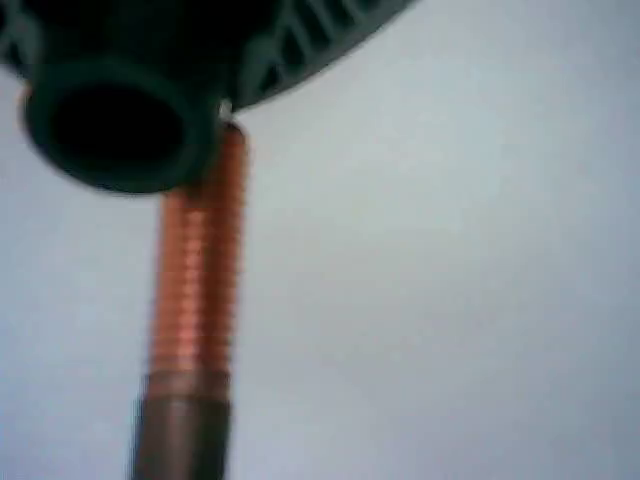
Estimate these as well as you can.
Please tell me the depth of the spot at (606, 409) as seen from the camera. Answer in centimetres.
19.8
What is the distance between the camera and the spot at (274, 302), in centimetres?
23.5
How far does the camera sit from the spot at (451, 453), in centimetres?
18.8
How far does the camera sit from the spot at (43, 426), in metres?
0.193
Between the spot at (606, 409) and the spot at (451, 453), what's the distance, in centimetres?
7.3
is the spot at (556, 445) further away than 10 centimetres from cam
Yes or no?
yes
